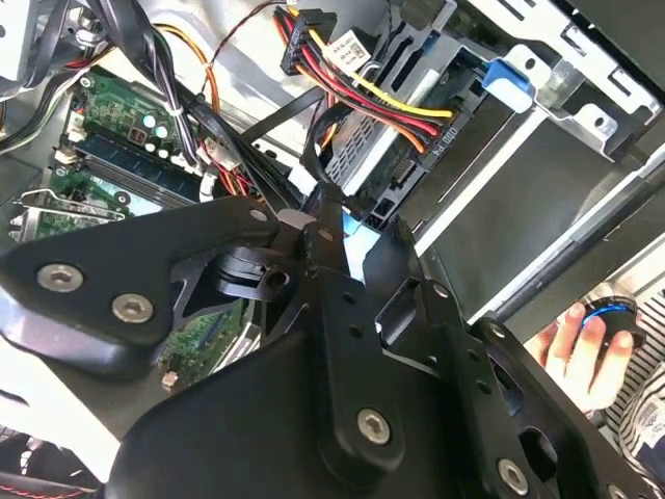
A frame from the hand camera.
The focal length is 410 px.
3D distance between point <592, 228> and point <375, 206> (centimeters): 8.4
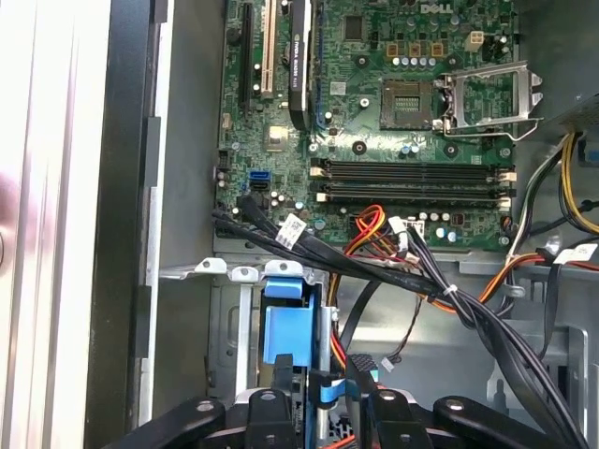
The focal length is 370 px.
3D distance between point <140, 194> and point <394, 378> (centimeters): 25.9
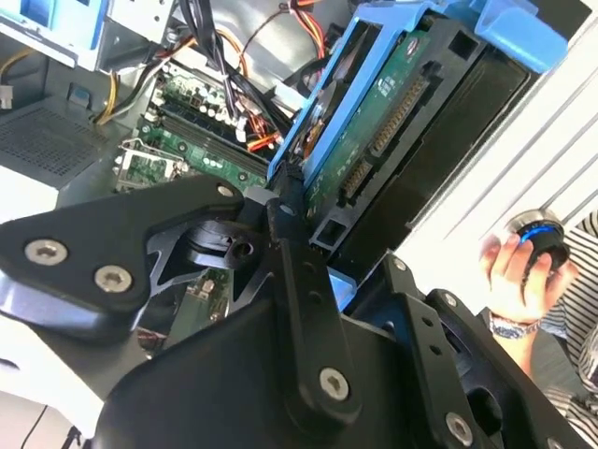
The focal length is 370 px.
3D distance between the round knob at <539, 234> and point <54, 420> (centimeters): 154.4
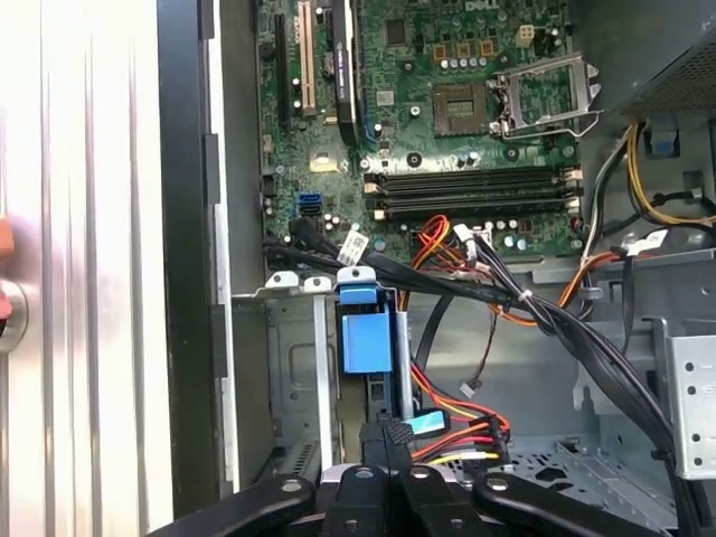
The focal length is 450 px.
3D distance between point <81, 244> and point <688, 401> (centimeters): 42.7
